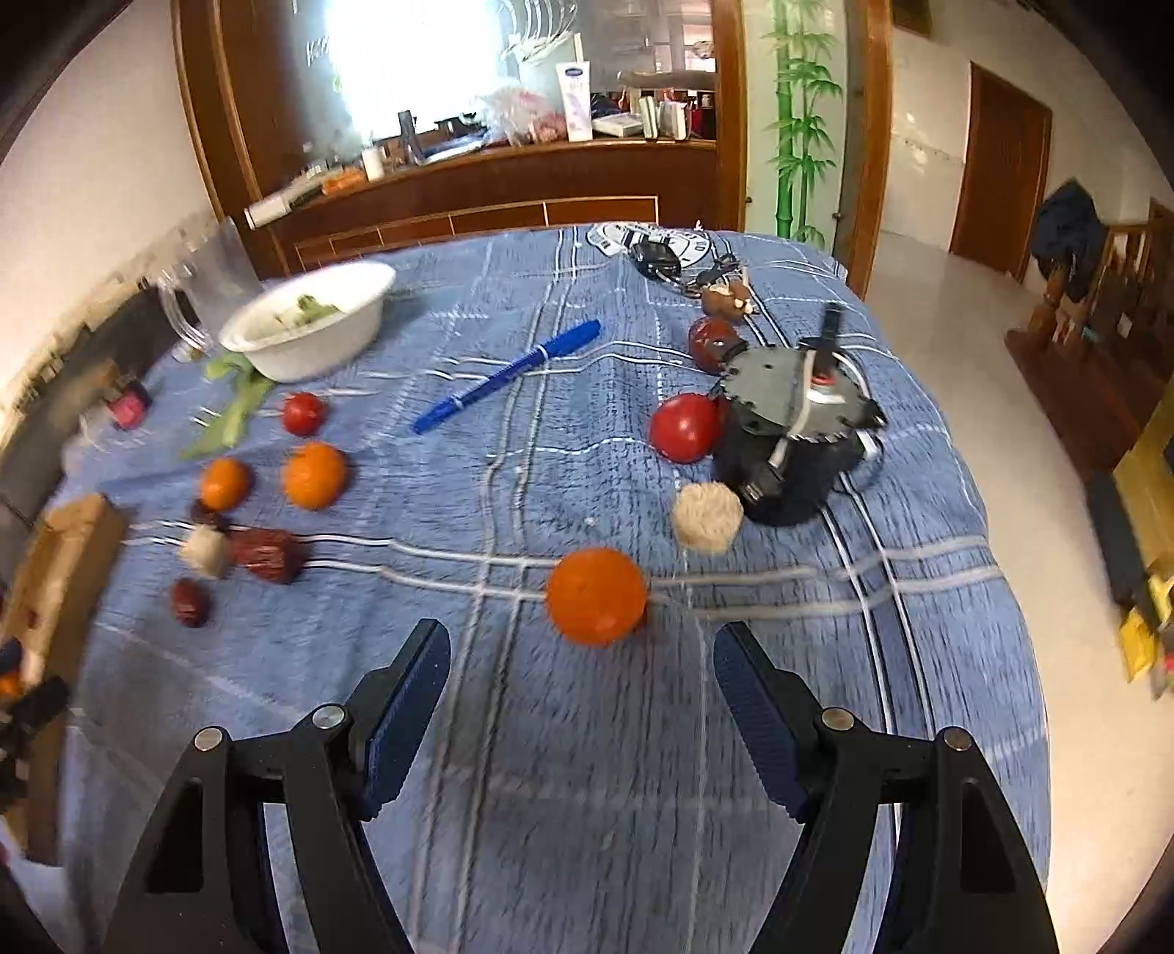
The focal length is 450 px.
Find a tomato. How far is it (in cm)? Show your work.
Pixel: (682, 432)
Edge pixels: (684, 394), (684, 463)
Span in pixels = 463 - 394 = 69 px
Real span ≈ 3.1 cm
Distance = focal length × real span / span in pixels = 450 × 3.1 / 69 = 20.2 cm
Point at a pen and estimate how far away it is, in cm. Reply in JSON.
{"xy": [585, 332], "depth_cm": 27.8}
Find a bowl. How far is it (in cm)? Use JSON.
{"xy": [287, 352], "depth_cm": 25.8}
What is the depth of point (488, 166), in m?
0.638
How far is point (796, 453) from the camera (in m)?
0.142
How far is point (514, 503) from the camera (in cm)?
19.8
